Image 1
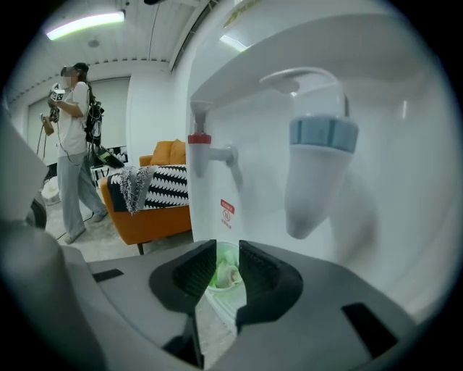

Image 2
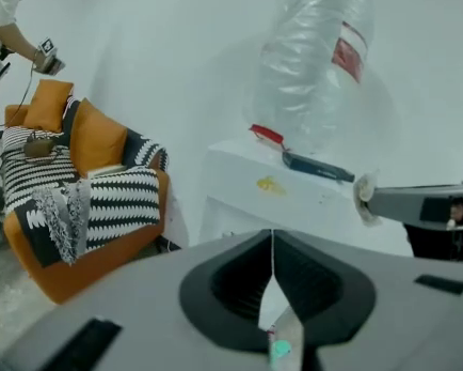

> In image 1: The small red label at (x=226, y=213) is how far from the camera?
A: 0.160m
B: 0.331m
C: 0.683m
A
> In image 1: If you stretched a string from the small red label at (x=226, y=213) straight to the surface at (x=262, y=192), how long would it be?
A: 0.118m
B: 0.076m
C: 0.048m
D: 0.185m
B
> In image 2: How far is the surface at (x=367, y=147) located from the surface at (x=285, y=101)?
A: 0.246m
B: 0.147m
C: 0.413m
C
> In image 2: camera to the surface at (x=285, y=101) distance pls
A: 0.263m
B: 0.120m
A
